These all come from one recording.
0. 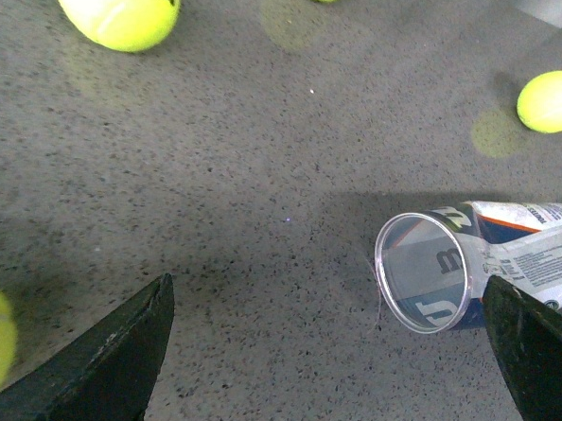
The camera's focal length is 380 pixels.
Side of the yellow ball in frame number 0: right.
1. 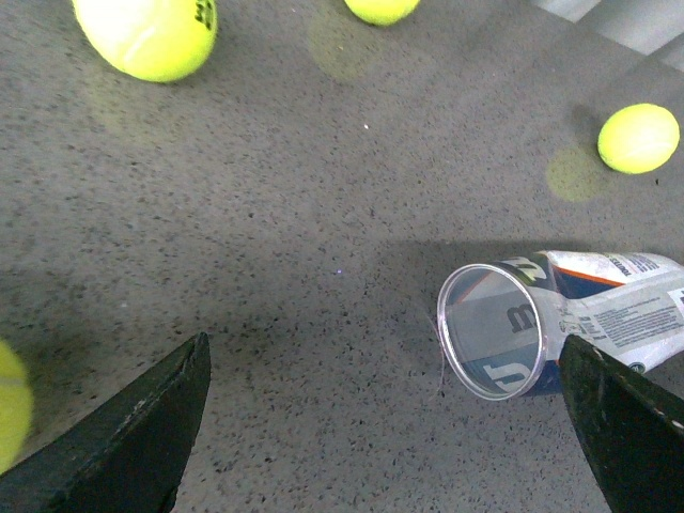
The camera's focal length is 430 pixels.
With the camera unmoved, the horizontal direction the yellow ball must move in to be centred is left.
